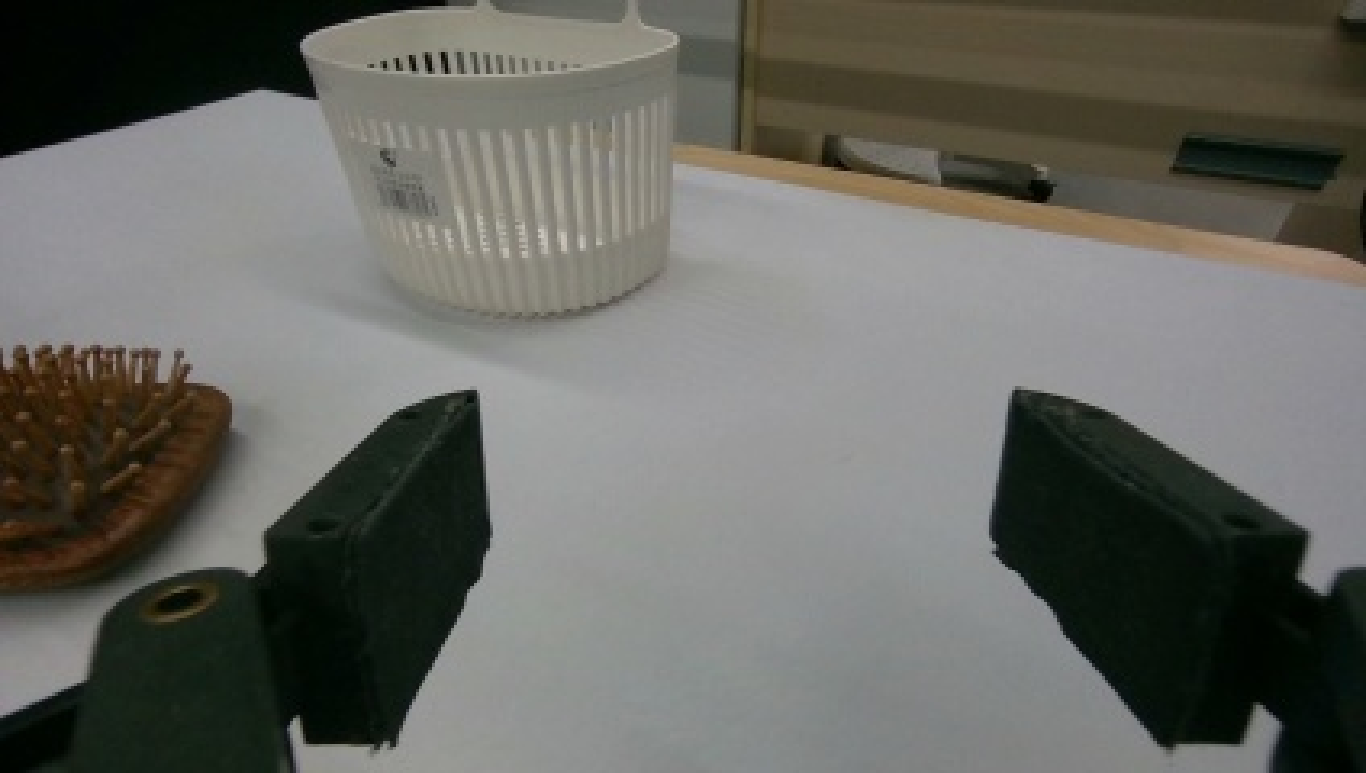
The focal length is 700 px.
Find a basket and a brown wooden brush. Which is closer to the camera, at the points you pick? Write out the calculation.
Basket: pixel (500, 111), depth ~ 24.3 cm
Brown wooden brush: pixel (111, 433), depth ~ 20.1 cm
Compare the depths: 20.1 < 24.3
Closer: brown wooden brush
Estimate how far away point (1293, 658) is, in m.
0.063
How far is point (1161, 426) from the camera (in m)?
0.240
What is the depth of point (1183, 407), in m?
0.249
